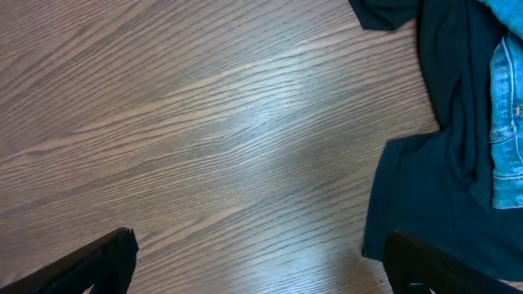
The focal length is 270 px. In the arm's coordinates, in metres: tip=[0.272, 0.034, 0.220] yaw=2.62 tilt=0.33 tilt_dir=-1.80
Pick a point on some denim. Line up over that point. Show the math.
Denim: at (509, 82)
Going straight down, the gripper lands at: (278, 153)
Gap right in the image ≈ 0.205 m
Gap up in the image ≈ 0.077 m
Image right, in the arm's axes = (cos(yaw), sin(yaw)) = (cos(2.62), sin(2.62)) = (-0.867, 0.498)
Image up, in the arm's axes = (-sin(yaw), cos(yaw)) = (-0.498, -0.867)
Move = gap right × image right + gap up × image up = 0.205 × (-0.867, 0.498) + 0.077 × (-0.498, -0.867) = (-0.216, 0.035) m
Target = tip + move = (0.272, 0.034) + (-0.216, 0.035) = (0.056, 0.069) m
Length of the move = √((-0.216)² + 0.035²) = 0.219 m
Lined up to begin with (within 0.02 m)? 0.219 ≥ 0.02, so no
